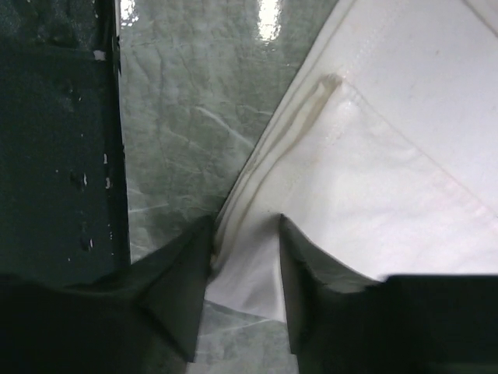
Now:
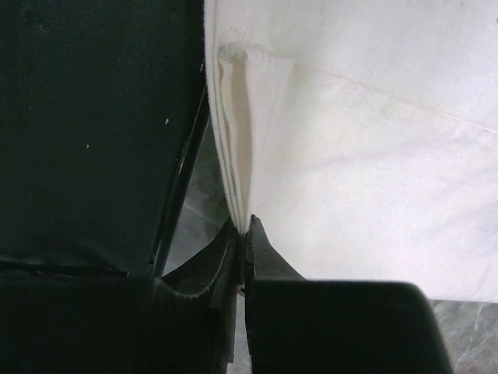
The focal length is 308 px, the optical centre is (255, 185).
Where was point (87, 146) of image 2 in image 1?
out of view
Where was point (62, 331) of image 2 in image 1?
on the gripper
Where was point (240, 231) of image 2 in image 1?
on the gripper
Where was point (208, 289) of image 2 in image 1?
on the gripper
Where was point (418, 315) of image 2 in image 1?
on the gripper
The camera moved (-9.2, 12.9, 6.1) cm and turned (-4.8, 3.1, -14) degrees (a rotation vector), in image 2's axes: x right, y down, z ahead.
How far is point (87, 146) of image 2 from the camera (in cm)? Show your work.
Match in image 1: out of view, so can't triangulate
Depth by eye ~ 13.2 cm
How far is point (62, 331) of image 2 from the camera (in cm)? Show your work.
Match in image 1: it moves with the camera, so can't triangulate
Depth by eye ~ 3.0 cm
